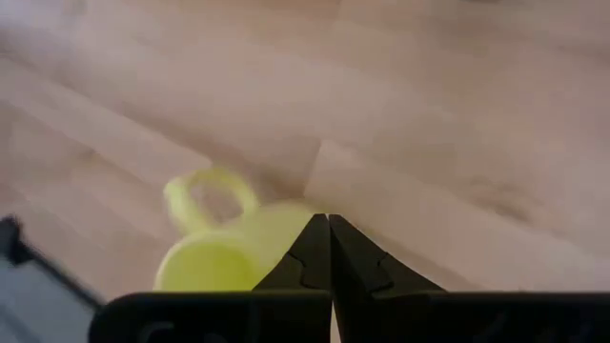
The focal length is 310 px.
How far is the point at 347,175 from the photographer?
0.204 meters

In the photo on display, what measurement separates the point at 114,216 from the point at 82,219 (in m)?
0.051

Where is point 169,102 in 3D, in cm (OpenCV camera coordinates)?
(-10.9, -6.0, 25.2)

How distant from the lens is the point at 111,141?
28.4 cm

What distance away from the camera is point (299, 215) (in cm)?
21.4

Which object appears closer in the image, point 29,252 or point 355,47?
point 355,47

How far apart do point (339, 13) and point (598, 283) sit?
210 mm

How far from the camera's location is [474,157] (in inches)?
6.92

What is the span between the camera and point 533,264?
171mm

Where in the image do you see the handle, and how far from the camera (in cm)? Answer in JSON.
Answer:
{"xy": [206, 194], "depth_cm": 24.9}

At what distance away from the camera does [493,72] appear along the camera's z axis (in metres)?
0.167

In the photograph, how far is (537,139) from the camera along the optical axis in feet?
0.537

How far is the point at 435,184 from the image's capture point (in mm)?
185

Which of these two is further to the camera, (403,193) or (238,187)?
(238,187)

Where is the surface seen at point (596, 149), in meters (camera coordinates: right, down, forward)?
(0.151, -0.013, 0.155)

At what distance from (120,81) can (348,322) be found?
0.285m

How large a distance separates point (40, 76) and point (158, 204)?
194 mm

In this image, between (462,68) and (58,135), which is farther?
(58,135)
